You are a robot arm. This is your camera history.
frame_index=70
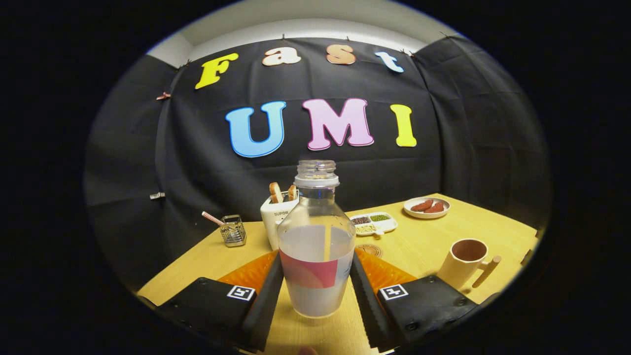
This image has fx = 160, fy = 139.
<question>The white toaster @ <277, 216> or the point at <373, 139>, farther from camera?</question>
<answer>point at <373, 139></answer>
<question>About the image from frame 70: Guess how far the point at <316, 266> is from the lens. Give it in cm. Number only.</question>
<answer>9.8</answer>
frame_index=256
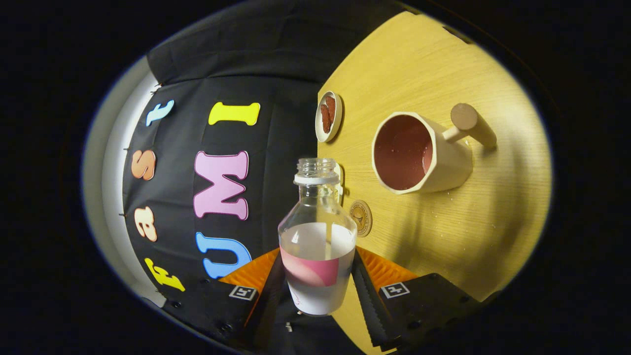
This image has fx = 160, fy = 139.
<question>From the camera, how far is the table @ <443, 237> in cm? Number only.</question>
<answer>18.0</answer>
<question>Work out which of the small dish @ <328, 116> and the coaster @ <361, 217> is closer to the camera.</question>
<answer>coaster</answer>
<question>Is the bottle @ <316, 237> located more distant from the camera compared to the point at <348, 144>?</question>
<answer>no</answer>
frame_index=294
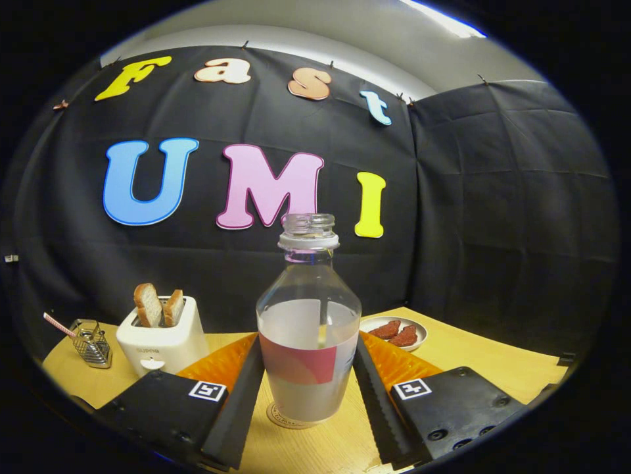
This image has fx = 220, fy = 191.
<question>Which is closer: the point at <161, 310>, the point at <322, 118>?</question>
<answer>point at <161, 310></answer>
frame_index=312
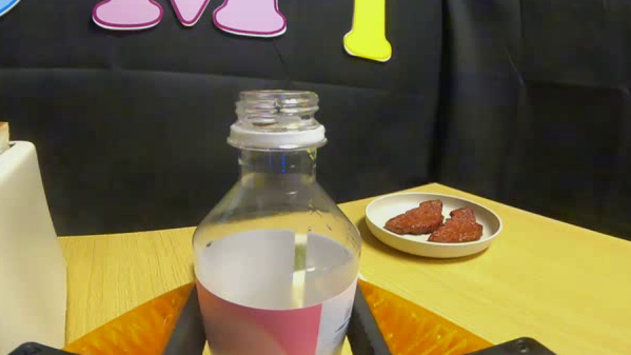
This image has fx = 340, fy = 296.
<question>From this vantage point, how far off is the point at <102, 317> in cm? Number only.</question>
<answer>24.7</answer>
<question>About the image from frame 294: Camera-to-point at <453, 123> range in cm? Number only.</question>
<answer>89.8</answer>
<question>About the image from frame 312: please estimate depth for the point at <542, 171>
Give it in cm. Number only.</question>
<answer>83.9</answer>
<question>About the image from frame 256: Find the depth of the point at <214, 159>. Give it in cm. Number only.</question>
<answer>66.1</answer>
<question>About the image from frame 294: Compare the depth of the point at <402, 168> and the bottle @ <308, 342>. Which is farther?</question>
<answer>point at <402, 168></answer>
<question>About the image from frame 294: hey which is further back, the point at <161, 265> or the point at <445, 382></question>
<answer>point at <161, 265></answer>
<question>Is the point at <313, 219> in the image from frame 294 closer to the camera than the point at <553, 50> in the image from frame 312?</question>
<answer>yes</answer>
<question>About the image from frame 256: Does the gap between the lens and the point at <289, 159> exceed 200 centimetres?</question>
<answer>no</answer>
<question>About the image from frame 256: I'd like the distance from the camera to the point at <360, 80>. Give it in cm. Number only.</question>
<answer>38.2</answer>
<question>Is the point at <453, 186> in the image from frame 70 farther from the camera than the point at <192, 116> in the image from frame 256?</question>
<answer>yes</answer>
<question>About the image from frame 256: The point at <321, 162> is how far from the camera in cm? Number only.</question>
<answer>10.8</answer>
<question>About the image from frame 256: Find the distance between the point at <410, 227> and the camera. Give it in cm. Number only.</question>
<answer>24.9</answer>
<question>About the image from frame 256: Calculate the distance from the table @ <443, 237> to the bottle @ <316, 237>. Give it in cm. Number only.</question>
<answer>21.3</answer>
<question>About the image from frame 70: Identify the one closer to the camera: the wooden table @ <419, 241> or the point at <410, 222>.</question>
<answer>wooden table @ <419, 241></answer>
